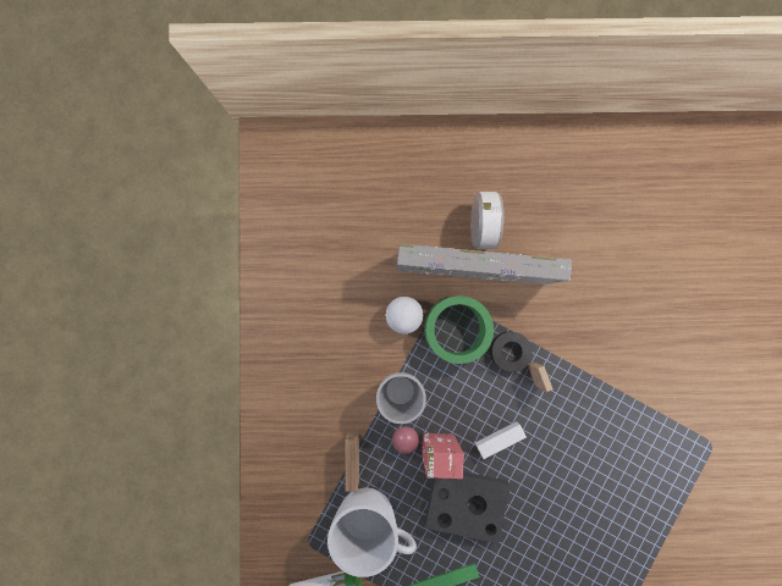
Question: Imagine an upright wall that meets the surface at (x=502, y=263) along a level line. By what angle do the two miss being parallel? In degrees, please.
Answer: 90

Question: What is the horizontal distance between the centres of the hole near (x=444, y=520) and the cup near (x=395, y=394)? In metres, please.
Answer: 0.203

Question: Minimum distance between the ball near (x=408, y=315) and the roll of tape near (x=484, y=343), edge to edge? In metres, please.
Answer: 0.006

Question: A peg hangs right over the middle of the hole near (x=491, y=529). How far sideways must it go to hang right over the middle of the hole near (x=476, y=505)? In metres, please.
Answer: 0.042

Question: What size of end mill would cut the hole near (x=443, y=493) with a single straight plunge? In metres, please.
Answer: 0.018

